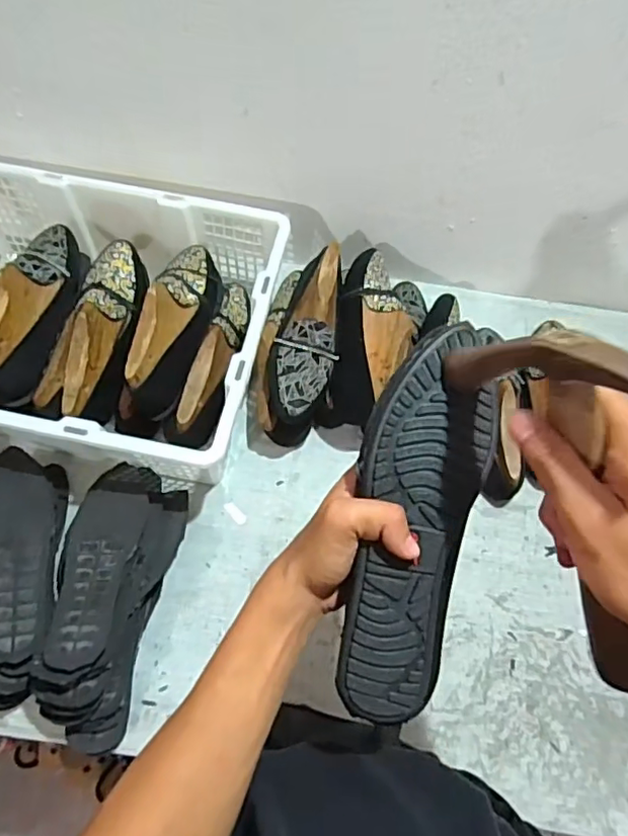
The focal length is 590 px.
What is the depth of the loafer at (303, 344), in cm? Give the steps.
Opposite edges: (333, 242), (280, 445)
Physical size ≈ 26.8 cm
Size in pixels = √((333 - 280)² + (445 - 242)²) = 210 px
Depth = focal length · physical size / size in pixels = 590 · 26.8 / 210 = 75.3 cm
